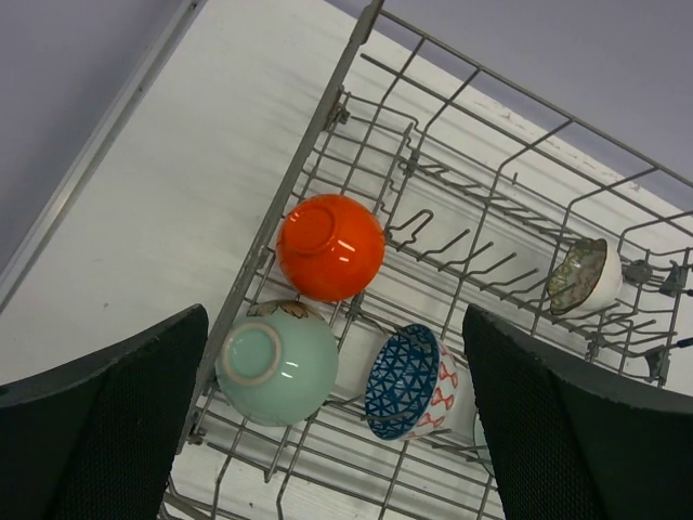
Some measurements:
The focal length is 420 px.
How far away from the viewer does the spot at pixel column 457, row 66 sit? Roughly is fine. 55 cm
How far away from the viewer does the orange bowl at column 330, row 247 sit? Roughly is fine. 38 cm
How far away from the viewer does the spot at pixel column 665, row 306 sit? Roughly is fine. 60 cm
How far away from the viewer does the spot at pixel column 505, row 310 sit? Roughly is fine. 54 cm
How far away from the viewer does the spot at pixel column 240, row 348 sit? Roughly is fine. 35 cm
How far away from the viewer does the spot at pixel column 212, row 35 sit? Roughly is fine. 51 cm
